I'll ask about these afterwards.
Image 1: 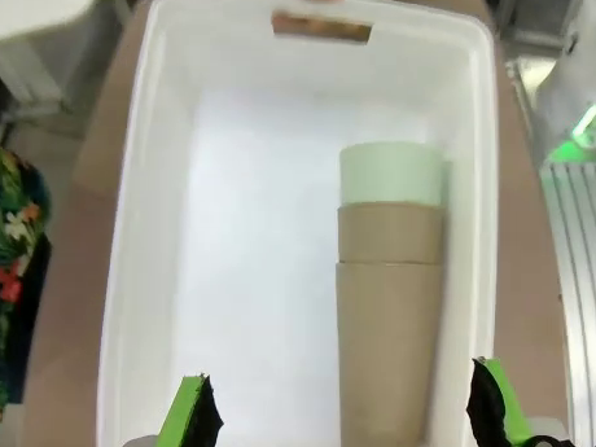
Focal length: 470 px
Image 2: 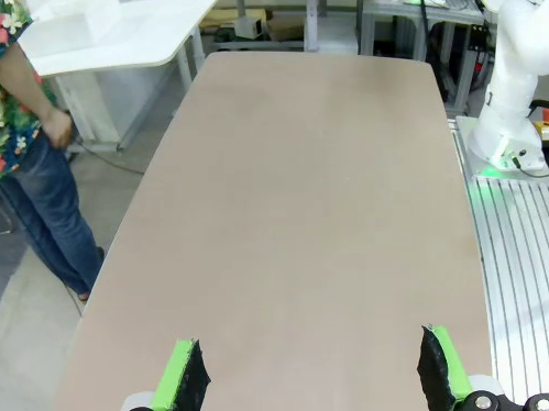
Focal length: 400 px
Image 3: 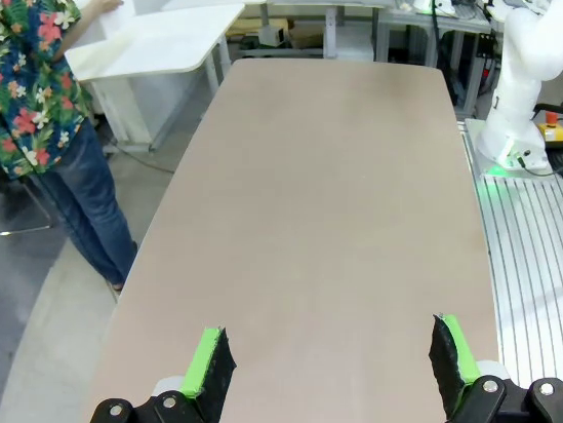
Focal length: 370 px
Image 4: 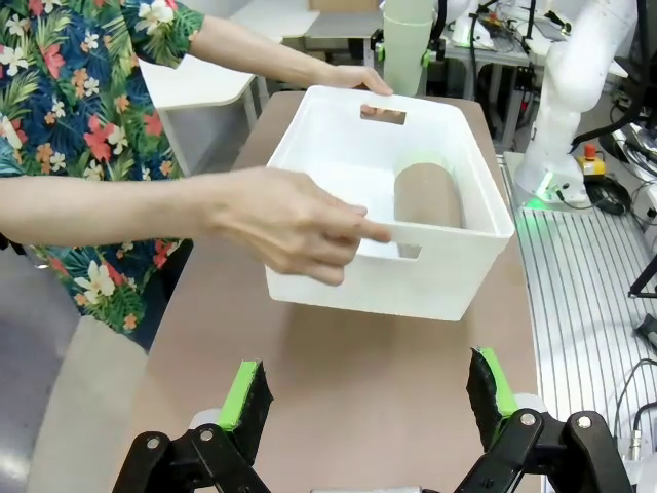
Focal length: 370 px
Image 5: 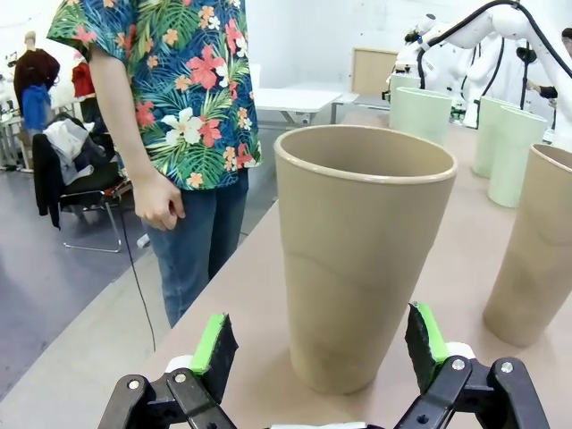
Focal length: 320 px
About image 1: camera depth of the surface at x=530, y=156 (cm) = 54
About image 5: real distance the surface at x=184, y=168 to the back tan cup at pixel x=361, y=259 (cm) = 55
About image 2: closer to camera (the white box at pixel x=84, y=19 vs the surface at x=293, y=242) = surface at x=293, y=242
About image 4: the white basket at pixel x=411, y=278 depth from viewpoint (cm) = 37
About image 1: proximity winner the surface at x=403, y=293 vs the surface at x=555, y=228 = surface at x=403, y=293
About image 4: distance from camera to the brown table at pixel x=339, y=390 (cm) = 49
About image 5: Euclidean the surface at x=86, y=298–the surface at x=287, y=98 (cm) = 145
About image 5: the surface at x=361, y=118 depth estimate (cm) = 96
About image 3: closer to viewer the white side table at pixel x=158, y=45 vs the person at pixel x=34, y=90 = person
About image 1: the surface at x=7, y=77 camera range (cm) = 177
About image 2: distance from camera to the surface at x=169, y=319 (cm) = 54
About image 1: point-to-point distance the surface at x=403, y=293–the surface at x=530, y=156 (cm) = 34
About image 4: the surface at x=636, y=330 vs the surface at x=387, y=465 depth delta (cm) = 21
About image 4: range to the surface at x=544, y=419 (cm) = 9
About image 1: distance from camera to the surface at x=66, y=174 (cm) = 177
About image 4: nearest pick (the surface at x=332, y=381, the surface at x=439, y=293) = surface at x=439, y=293
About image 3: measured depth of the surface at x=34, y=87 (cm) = 77
